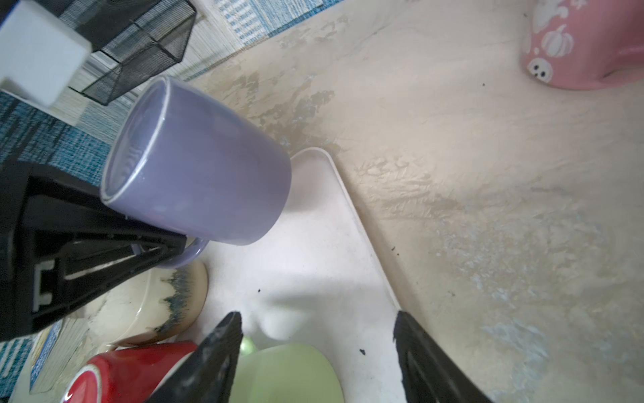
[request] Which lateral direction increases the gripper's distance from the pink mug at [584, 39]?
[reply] Left.
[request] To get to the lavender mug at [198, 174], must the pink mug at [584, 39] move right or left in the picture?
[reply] Left.
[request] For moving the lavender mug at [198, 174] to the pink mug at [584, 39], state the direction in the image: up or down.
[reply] Up.
